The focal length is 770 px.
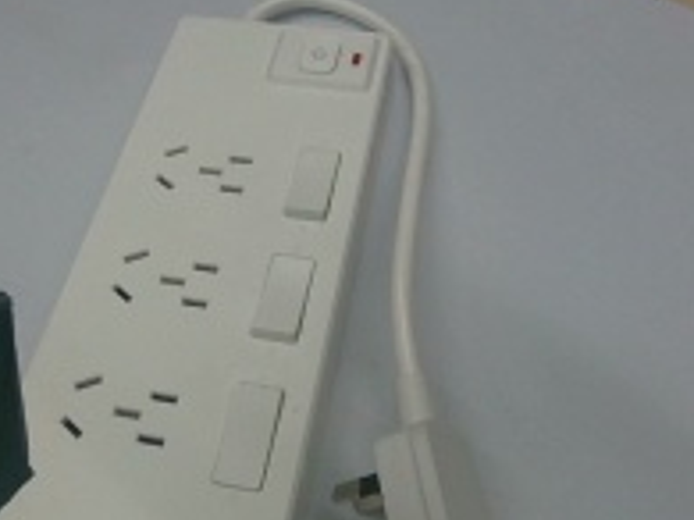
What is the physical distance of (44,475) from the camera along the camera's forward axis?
0.671ft

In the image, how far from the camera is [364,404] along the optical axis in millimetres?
240

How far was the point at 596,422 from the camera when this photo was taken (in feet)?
0.77

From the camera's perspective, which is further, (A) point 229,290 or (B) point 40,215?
(B) point 40,215

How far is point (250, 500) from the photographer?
200 millimetres

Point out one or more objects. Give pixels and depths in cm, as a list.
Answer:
- white plug (425, 514): 18.9 cm

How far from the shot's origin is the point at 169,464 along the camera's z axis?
8.09 inches

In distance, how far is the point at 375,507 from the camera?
0.21 m

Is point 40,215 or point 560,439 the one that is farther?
point 40,215

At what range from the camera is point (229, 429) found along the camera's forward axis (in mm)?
210

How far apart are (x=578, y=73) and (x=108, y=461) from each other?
9.14 inches

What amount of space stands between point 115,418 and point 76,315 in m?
0.04

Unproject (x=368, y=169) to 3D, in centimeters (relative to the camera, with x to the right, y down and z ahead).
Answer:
(0.7, -3.1, 26.3)

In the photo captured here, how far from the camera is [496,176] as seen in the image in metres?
0.29

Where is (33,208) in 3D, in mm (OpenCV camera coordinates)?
(-118, -19, 286)

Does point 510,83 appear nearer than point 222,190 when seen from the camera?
No

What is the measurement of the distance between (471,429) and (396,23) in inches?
7.23

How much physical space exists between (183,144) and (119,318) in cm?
7.1
